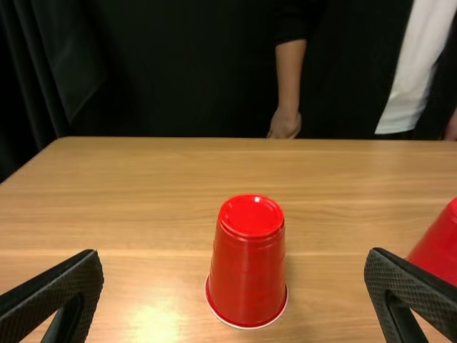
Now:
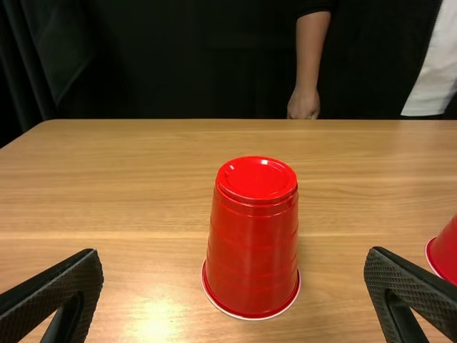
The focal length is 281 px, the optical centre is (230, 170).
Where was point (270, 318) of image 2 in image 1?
[262, 327]
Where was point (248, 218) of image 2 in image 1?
[243, 250]
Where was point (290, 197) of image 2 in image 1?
[279, 231]
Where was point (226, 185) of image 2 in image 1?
[226, 221]
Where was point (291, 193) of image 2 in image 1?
[279, 228]
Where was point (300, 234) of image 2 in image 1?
[288, 254]
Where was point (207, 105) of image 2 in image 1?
[208, 123]
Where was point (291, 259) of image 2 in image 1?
[279, 279]
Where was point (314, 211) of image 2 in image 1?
[303, 231]
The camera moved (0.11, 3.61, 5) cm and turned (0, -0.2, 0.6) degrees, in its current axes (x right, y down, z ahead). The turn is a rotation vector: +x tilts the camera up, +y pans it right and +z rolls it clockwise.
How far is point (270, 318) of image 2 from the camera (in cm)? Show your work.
Same point in image 1: (262, 327)
Lens distortion: small
Corrected for the turn = (262, 327) rotated by (0, 0.2, -0.6) degrees = (265, 327)
Disparity in y = 327 − 318 = 9 px, too small to triangulate
Depth by eye ≈ 23.3 cm
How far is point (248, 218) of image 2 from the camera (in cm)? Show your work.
Same point in image 1: (243, 250)
Lens distortion: small
Corrected for the turn = (243, 250) rotated by (0, 0.2, -0.6) degrees = (245, 250)
Disparity in y = 250 − 218 = 32 px
Pixels from centre = 250 − 170 = 80 px
Depth = (focal length × move down − pixels from centre × move ahead) / disparity = (281 × 3.61 − 80 × 5) / 32 = (1014.41 − 400) / 32 = 614.41 / 32 = 19.2 cm
